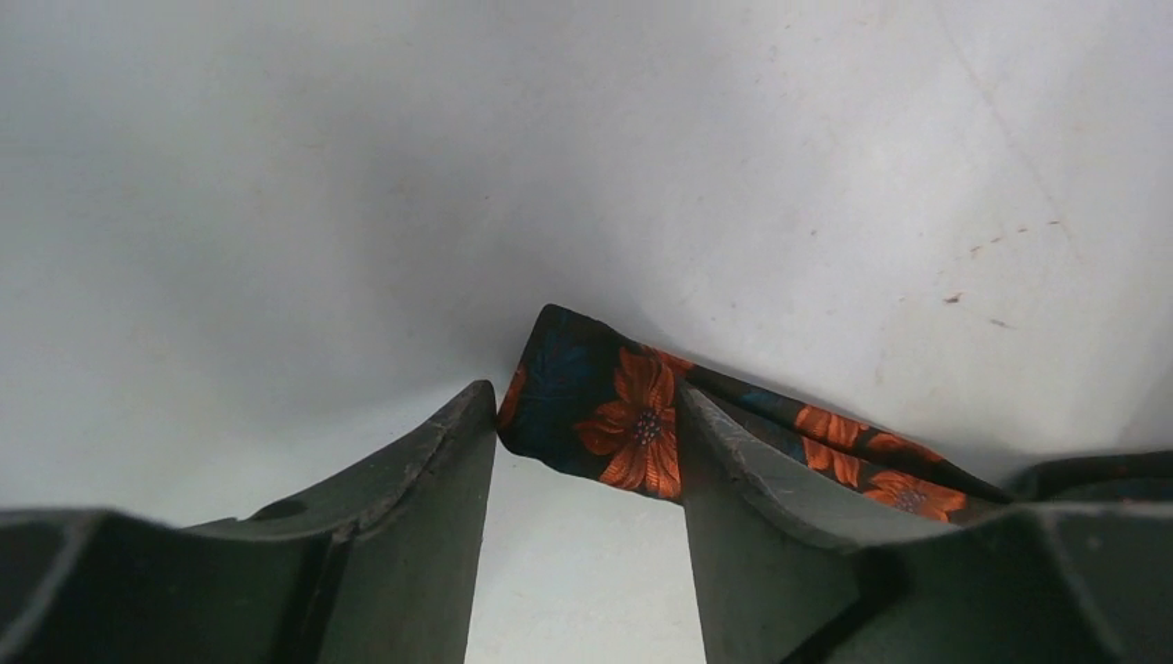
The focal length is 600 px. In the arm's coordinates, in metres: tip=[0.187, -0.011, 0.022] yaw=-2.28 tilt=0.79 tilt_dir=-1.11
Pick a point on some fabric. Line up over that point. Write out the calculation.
Fabric: at (588, 407)
Going straight down, the gripper lands at: (567, 394)
Offset right in the image ≈ 0.005 m
Offset up in the image ≈ -0.004 m
Image right, in the arm's axes = (cos(yaw), sin(yaw)) = (cos(-2.28), sin(-2.28)) = (-0.651, -0.759)
Image up, in the arm's axes = (-sin(yaw), cos(yaw)) = (0.759, -0.651)
Move = offset right · image right + offset up · image up = 0.005 · (-0.651, -0.759) + (-0.004) · (0.759, -0.651) = (-0.006, -0.001) m
Goal = tip + move = (0.187, -0.011) + (-0.006, -0.001) = (0.181, -0.012) m
Length of the move = √((-0.006)² + (-0.001)²) = 0.006 m
Lined up before the move (within 0.02 m)? 0.006 < 0.02, so yes
